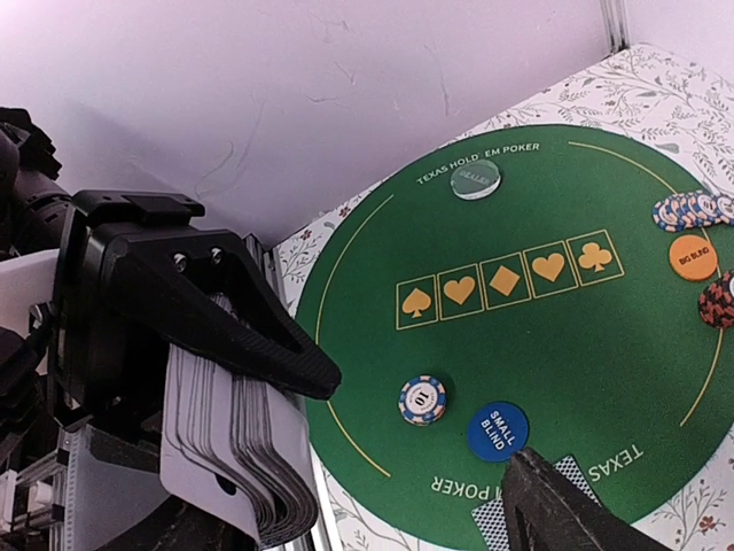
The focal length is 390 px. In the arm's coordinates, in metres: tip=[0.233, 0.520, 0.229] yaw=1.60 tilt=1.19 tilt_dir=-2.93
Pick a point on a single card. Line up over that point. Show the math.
Single card: pixel (492, 525)
Going straight down, the gripper lands at: (499, 514)
Offset right in the image ≈ -0.006 m
Offset up in the image ≈ -0.007 m
Image right, in the arm's axes = (cos(yaw), sin(yaw)) = (cos(1.60), sin(1.60)) = (-0.029, 1.000)
Image up, in the arm's axes = (-sin(yaw), cos(yaw)) = (-1.000, -0.029)
Move = offset right × image right + offset up × image up = -0.006 × (-0.029, 1.000) + (-0.007) × (-1.000, -0.029) = (0.007, -0.006) m
Target = tip + move = (0.233, 0.520) + (0.007, -0.006) = (0.240, 0.514) m
Distance to move = √(0.007² + (-0.006)²) = 0.009 m
Lined up already (within 0.02 m)? 0.009 < 0.02, so yes
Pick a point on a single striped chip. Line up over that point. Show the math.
Single striped chip: pixel (422, 401)
Going straight down, the gripper lands at: (499, 514)
Offset right in the image ≈ -0.047 m
Offset up in the image ≈ 0.100 m
Image right, in the arm's axes = (cos(yaw), sin(yaw)) = (cos(1.60), sin(1.60)) = (-0.029, 1.000)
Image up, in the arm's axes = (-sin(yaw), cos(yaw)) = (-1.000, -0.029)
Move = offset right × image right + offset up × image up = -0.047 × (-0.029, 1.000) + 0.100 × (-1.000, -0.029) = (-0.099, -0.050) m
Target = tip + move = (0.233, 0.520) + (-0.099, -0.050) = (0.134, 0.470) m
Distance to move = √((-0.099)² + (-0.050)²) = 0.111 m
Lined up already (within 0.02 m)? 0.111 ≥ 0.02, so no
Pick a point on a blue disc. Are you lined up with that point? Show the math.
Blue disc: pixel (498, 432)
Going straight down, the gripper lands at: (499, 514)
Offset right in the image ≈ 0.008 m
Offset up in the image ≈ 0.065 m
Image right, in the arm's axes = (cos(yaw), sin(yaw)) = (cos(1.60), sin(1.60)) = (-0.029, 1.000)
Image up, in the arm's axes = (-sin(yaw), cos(yaw)) = (-1.000, -0.029)
Move = offset right × image right + offset up × image up = 0.008 × (-0.029, 1.000) + 0.065 × (-1.000, -0.029) = (-0.065, 0.006) m
Target = tip + move = (0.233, 0.520) + (-0.065, 0.006) = (0.168, 0.526) m
Distance to move = √((-0.065)² + 0.006²) = 0.065 m
Lined up (within 0.02 m)? 0.065 ≥ 0.02, so no
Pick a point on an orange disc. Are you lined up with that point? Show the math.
Orange disc: pixel (694, 257)
Going straight down, the gripper lands at: (499, 514)
Offset right in the image ≈ 0.223 m
Offset up in the image ≈ 0.159 m
Image right, in the arm's axes = (cos(yaw), sin(yaw)) = (cos(1.60), sin(1.60)) = (-0.029, 1.000)
Image up, in the arm's axes = (-sin(yaw), cos(yaw)) = (-1.000, -0.029)
Move = offset right × image right + offset up × image up = 0.223 × (-0.029, 1.000) + 0.159 × (-1.000, -0.029) = (-0.165, 0.218) m
Target = tip + move = (0.233, 0.520) + (-0.165, 0.218) = (0.068, 0.738) m
Distance to move = √((-0.165)² + 0.218²) = 0.273 m
Lined up (within 0.02 m)? 0.273 ≥ 0.02, so no
